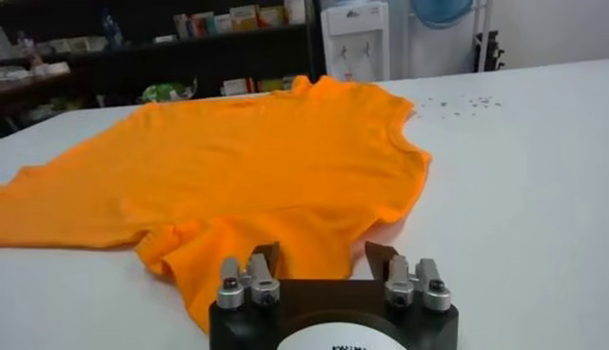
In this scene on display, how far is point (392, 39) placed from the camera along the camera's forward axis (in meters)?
1.644

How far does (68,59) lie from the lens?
6.163 ft

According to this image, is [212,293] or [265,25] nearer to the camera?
[212,293]

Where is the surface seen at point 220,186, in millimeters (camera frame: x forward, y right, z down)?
(345, -97, 12)

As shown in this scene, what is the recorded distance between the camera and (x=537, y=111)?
39.1 cm

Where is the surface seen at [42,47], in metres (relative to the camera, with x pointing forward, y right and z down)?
(2.047, -1.759, -0.855)

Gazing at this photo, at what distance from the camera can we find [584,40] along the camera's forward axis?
5.294ft

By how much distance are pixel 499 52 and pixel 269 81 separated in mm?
1244

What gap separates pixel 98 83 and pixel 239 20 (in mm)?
1182

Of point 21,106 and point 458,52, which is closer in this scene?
point 458,52

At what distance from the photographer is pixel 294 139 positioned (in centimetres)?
42.8

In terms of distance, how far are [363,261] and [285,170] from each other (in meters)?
0.161

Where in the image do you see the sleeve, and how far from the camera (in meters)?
(238, 243), 0.246 meters

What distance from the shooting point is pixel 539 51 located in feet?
5.485

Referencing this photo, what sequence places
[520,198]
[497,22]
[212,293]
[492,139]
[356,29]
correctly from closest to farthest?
1. [212,293]
2. [520,198]
3. [492,139]
4. [356,29]
5. [497,22]

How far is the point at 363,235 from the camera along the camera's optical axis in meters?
0.246

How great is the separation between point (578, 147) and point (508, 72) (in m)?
0.293

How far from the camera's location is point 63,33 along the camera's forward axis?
2026 mm
